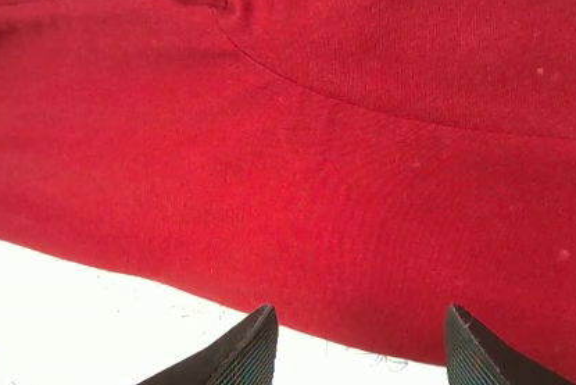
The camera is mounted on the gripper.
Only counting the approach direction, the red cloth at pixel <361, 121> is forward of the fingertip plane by 0.083 metres.
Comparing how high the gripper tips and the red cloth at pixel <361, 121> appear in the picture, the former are lower.
